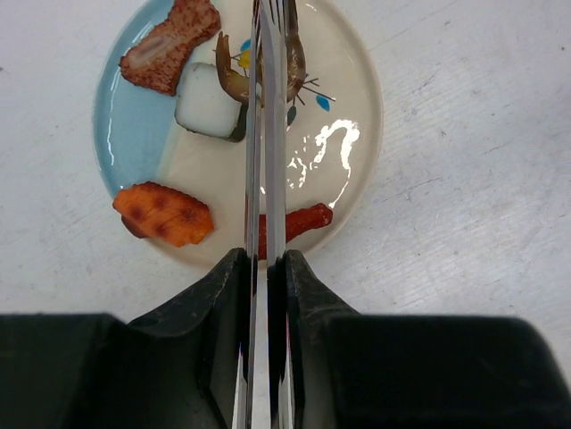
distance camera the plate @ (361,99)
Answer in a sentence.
Its depth is about 229 millimetres.
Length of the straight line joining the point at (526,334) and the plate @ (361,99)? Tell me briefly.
About 218 millimetres.
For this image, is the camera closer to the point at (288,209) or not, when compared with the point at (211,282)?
nope
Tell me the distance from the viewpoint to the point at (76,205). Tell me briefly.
Somewhere near 287 millimetres.
